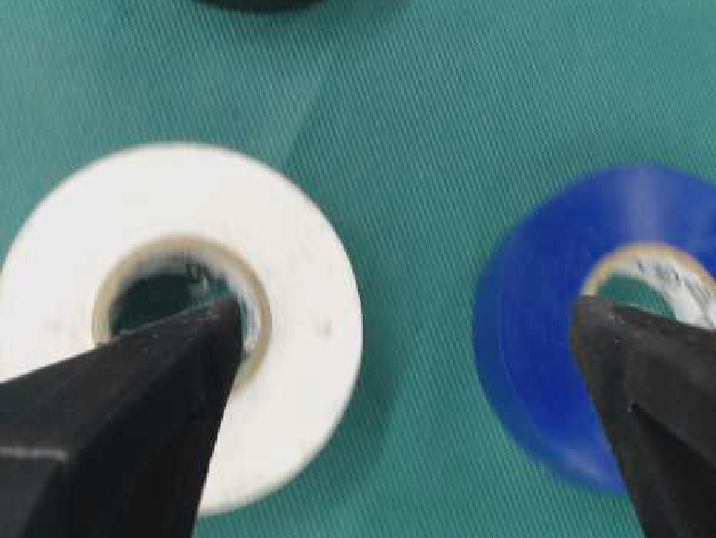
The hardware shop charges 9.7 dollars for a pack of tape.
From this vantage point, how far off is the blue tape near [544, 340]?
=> roughly 22.1 cm
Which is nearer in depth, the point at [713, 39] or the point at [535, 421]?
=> the point at [535, 421]
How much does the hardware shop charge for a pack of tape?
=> The shop charges 9.7 dollars for a pack.
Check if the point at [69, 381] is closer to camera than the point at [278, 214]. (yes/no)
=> yes
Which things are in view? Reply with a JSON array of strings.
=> ["white tape roll", "blue tape roll", "black object at the top edge", "green surface", "dark gripper fingers"]
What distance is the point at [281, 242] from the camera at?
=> roughly 21.4 cm
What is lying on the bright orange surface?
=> The surface is green, not orange, and rolls of tape are lying on it.
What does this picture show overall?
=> A close view from above of a white roll of tape and a blue roll of tape on a green surface, with dark gripper fingers reaching over them and part of a black object at the top edge.
